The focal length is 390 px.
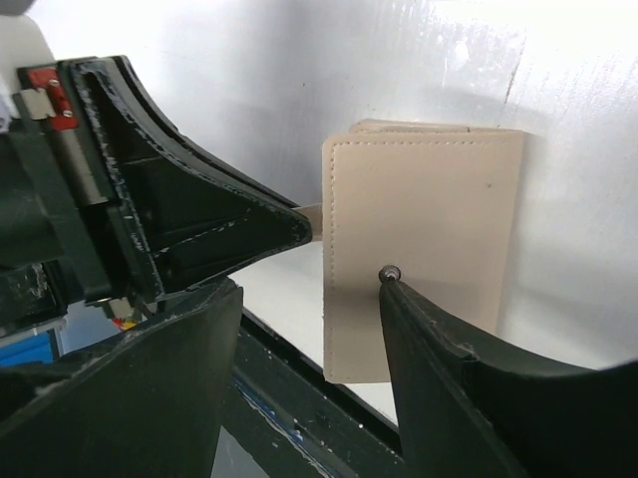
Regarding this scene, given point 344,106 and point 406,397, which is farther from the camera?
point 344,106

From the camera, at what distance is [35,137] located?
0.129 metres

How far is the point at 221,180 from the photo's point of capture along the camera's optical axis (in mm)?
171

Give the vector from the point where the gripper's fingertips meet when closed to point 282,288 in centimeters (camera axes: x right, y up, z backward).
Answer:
(-2.1, -1.7, -11.9)

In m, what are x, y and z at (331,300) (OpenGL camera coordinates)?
(0.006, -0.025, -0.153)

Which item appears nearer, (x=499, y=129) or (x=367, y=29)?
(x=499, y=129)

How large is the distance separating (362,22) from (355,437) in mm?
246

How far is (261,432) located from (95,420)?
1.020ft

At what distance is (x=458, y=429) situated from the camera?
0.070 metres

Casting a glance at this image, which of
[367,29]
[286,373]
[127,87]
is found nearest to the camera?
[127,87]

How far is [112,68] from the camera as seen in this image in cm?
14.2

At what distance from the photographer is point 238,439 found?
363 mm

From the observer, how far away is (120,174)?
14.7 cm

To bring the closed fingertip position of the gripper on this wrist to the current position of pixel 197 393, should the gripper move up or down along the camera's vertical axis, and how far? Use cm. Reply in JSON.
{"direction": "down", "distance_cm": 2.0}

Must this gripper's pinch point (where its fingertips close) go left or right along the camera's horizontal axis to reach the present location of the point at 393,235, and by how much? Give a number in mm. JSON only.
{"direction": "right", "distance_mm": 31}

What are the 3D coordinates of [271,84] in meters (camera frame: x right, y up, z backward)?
(-0.026, 0.088, -0.226)

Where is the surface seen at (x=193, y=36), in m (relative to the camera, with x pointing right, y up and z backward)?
(-0.082, 0.134, -0.261)

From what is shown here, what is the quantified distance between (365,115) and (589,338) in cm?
13.5

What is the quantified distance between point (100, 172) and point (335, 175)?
87mm

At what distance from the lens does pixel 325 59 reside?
0.198m

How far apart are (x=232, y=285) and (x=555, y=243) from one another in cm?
12.2

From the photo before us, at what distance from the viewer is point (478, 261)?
14.8 cm

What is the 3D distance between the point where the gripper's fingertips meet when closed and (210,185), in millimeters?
62

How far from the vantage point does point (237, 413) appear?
0.351 m

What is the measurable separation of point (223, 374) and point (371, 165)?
0.277ft

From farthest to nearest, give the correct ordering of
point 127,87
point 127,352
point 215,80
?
point 215,80, point 127,87, point 127,352

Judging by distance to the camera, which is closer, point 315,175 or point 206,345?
point 206,345
